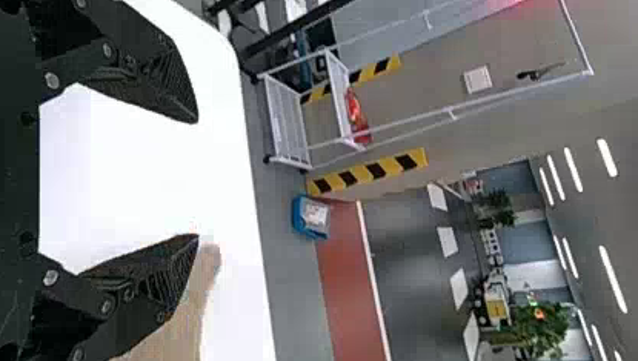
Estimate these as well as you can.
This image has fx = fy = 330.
How far is the spot at (474, 152) from me, looking through this camera?
(1) 1.89 metres
(2) 3.86 metres
1
Where along the depth axis is the spot at (300, 205), counting from the camera?
(1) 0.45 metres
(2) 0.74 metres
(3) 1.22 metres
(4) 2.00 metres
4
Camera-to-spot at (448, 14) range?
(1) 3.28 metres
(2) 0.98 metres
(3) 1.79 metres
3
depth check: the spot at (474, 158) vs the spot at (371, 324), which is farther
(1) the spot at (474, 158)
(2) the spot at (371, 324)
2
Need depth of the spot at (448, 82) from the camera.
(1) 1.25 metres
(2) 1.86 metres
(3) 2.77 metres
2
Let me know whether the spot at (583, 185) is farther from the camera than 20 metres.
(1) Yes
(2) No
2
